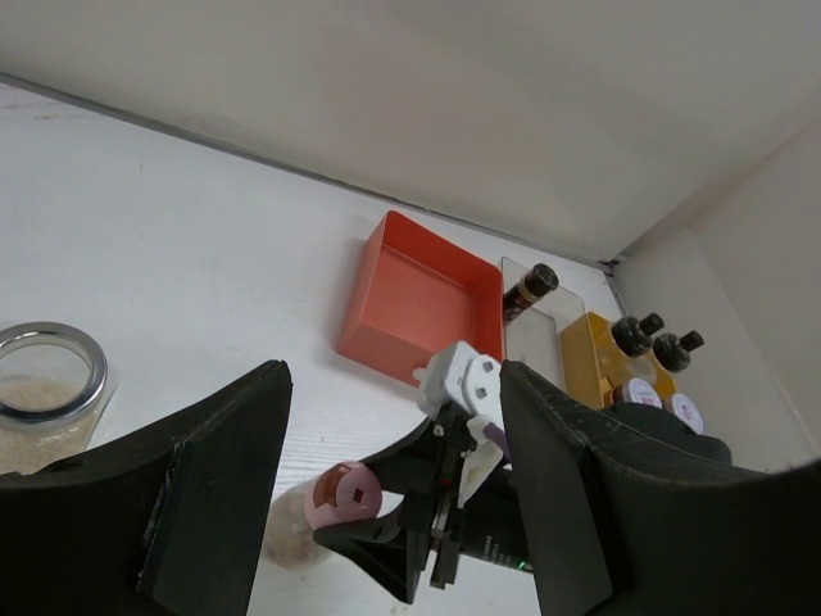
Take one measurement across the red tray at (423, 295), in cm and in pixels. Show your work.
Real span ≈ 19.5 cm
Edge pixels: (356, 278), (502, 340)
Span in pixels = sqrt((502 - 356)^2 + (340 - 278)^2) = 159 px
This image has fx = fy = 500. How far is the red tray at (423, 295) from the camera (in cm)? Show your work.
Depth = focal length * real span / span in pixels = 500 * 19.5 / 159 = 61.3 cm
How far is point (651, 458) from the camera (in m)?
0.074
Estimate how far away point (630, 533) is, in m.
0.061
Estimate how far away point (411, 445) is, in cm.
33.8
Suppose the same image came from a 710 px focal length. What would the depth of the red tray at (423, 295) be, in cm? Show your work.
Depth = focal length * real span / span in pixels = 710 * 19.5 / 159 = 87.1 cm
